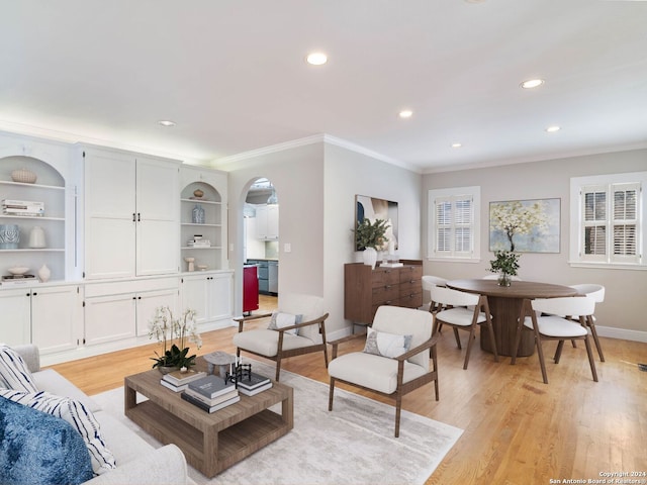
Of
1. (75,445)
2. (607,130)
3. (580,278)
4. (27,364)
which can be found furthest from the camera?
(580,278)

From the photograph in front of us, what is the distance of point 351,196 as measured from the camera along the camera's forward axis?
5.16m

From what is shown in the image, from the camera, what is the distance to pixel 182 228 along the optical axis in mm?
5789

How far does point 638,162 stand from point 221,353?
6.02m

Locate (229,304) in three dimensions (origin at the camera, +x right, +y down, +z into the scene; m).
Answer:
(-1.53, 1.02, 5.93)

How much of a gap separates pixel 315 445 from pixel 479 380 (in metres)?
1.99

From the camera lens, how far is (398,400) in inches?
101

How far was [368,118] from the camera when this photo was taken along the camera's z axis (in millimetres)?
4027

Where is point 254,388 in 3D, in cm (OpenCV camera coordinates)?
(-47, 98, 243)

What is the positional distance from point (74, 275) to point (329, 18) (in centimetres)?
409

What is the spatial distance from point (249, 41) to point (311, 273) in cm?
303

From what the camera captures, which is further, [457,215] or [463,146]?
[457,215]

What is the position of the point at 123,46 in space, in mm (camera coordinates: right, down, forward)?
(-1397, -1369, 2527)

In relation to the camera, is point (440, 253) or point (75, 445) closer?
point (75, 445)

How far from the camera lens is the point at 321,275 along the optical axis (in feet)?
15.7

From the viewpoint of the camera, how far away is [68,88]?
3229mm

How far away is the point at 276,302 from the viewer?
841 cm

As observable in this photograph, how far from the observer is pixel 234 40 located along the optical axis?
2.45m

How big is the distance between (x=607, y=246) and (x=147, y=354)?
21.3 feet

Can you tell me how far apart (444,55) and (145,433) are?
11.3ft

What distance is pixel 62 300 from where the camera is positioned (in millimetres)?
4113

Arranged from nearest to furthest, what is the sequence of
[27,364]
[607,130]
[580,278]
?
[27,364] → [607,130] → [580,278]
